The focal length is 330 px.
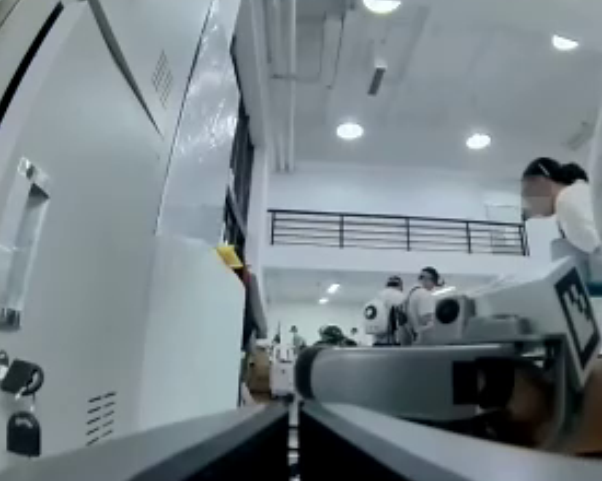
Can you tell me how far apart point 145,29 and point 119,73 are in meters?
0.089

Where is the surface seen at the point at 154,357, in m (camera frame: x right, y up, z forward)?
(-0.218, -0.174, 0.452)

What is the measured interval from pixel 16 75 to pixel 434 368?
0.305m

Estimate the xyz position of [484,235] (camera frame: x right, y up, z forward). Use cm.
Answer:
(383.2, 13.6, 646.5)

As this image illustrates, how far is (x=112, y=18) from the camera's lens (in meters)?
0.272

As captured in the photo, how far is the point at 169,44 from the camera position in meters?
0.430

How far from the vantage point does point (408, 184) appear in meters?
6.781

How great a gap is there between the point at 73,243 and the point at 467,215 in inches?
288.89

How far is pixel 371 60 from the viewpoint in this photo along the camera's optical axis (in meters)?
4.538

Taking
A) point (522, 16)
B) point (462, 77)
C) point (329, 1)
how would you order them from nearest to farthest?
point (522, 16)
point (329, 1)
point (462, 77)

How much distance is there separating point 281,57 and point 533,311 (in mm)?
4915

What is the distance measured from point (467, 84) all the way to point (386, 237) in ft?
10.298

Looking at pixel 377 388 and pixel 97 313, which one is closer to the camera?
pixel 377 388

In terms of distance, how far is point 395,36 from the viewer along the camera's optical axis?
4124 mm

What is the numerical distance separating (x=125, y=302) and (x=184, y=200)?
13.37 inches

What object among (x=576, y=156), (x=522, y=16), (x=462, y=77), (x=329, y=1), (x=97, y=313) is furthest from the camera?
(x=576, y=156)

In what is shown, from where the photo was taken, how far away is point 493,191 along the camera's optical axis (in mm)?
6638

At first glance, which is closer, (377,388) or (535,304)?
(377,388)

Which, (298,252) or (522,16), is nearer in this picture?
(522,16)

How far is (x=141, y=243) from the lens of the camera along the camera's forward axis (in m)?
0.399

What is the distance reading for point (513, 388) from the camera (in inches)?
5.77

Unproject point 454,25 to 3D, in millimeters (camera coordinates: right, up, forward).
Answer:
(2046, 2886, 3813)

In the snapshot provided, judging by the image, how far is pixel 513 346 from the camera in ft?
0.483
